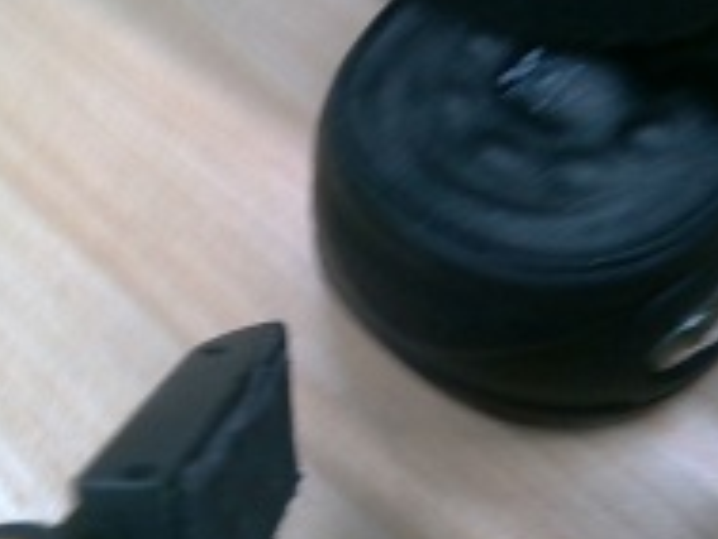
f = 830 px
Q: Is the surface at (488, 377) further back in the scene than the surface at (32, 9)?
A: Nope.
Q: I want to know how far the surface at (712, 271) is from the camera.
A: About 9cm.
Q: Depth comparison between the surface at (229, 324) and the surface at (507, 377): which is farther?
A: The surface at (229, 324), I'd say.
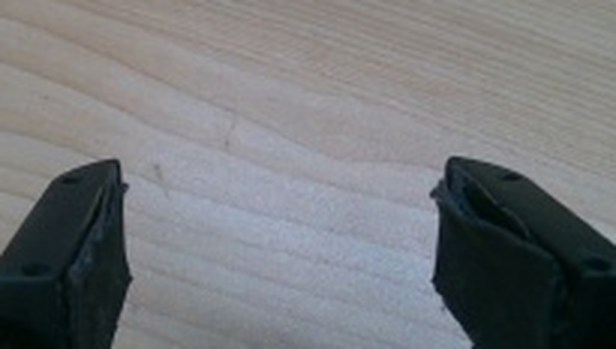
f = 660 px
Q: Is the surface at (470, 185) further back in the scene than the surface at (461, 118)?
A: Nope.
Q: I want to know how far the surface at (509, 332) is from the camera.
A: About 8cm.
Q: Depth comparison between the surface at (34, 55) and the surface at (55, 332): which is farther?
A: The surface at (34, 55), I'd say.
